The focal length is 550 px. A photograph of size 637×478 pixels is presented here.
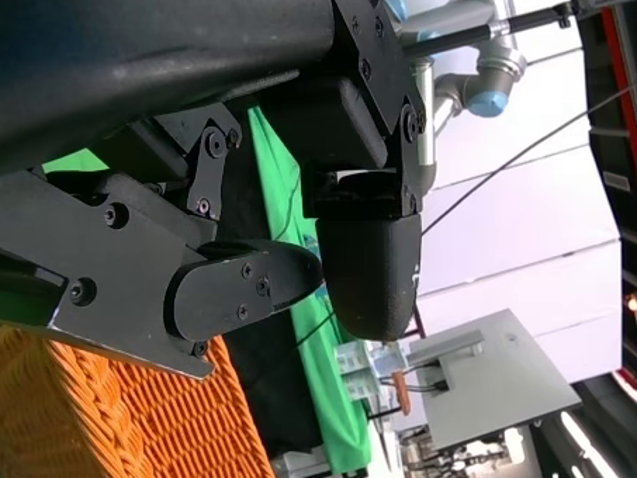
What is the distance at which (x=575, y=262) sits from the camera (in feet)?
6.953

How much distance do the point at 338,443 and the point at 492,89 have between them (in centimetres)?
114.8

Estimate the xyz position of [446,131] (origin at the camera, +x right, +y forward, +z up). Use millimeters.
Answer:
(461, 1943, 386)

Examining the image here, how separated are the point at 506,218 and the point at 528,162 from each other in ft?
0.748

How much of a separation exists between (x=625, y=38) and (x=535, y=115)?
5.499 ft

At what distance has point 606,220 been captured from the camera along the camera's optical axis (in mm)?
2049

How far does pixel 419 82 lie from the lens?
1463 millimetres

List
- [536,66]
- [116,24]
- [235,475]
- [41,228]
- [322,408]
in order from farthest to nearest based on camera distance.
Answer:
[536,66], [322,408], [235,475], [41,228], [116,24]

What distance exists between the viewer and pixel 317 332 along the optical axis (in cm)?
101.0

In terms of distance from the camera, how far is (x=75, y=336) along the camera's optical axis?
9.0 centimetres

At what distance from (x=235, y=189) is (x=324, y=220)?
849 mm

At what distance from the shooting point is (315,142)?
0.394 feet

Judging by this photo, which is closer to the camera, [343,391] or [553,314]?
[343,391]

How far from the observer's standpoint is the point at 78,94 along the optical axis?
0.061 m

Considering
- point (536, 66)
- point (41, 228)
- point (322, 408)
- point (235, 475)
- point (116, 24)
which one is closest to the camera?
point (116, 24)

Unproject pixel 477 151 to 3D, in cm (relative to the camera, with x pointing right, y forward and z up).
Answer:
(58.1, 197.1, 32.0)

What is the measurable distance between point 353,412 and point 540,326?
1474mm

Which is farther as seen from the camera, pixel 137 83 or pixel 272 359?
pixel 272 359

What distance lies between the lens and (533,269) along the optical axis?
214.0 centimetres

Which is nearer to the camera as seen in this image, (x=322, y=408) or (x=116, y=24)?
(x=116, y=24)

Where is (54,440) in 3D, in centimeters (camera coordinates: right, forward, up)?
(-13.2, 28.6, -10.1)

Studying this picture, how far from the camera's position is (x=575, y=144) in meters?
1.947
